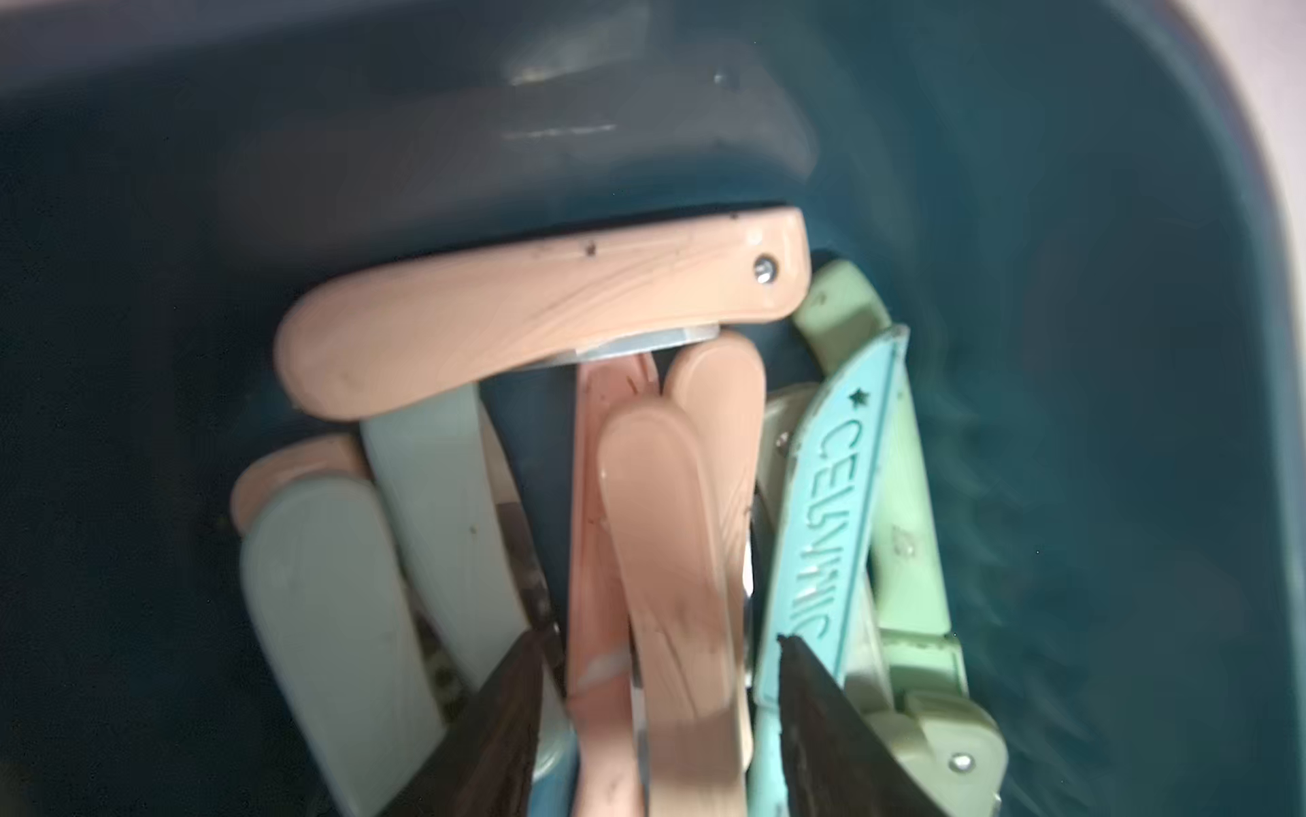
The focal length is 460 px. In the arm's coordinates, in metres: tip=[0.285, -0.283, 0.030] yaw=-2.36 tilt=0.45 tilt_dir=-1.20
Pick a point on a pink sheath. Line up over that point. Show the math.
Pink sheath: at (614, 381)
Where the gripper would land: (654, 659)
Error right in the image ≈ -0.008 m
Error up in the image ≈ 0.054 m
Image right, in the arm's axes = (cos(yaw), sin(yaw)) = (cos(-2.36), sin(-2.36)) = (-0.710, -0.704)
Image up, in the arm's axes = (-sin(yaw), cos(yaw)) = (0.704, -0.710)
Move = error right * image right + error up * image up = -0.008 * (-0.710, -0.704) + 0.054 * (0.704, -0.710) = (0.044, -0.033) m
Goal = tip + move = (0.285, -0.283) + (0.044, -0.033) = (0.329, -0.316) m
Length of the move = sqrt(0.044^2 + (-0.033)^2) = 0.055 m
Lined up before the move (within 0.02 m)? 0.055 >= 0.02, so no
